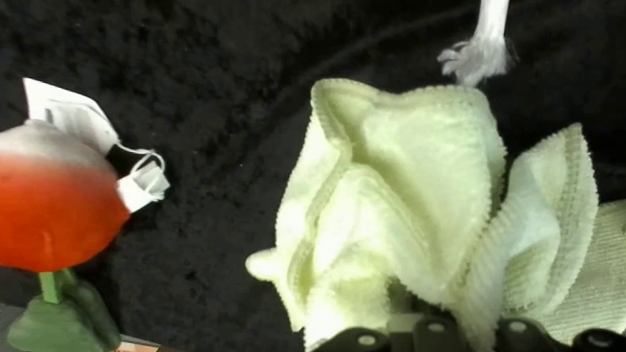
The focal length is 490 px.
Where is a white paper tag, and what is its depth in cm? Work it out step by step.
Location: (58, 107)
Opposite edges: (25, 90), (118, 138)
Apparent size = √((118 - 25)² + (138 - 90)²) = 105 px
True size ≈ 5.7 cm
Depth = focal length · true size / apparent size = 490 · 5.7 / 105 = 26.6 cm
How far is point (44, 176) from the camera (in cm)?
24.7
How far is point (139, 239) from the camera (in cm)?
32.0
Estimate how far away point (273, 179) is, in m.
0.282
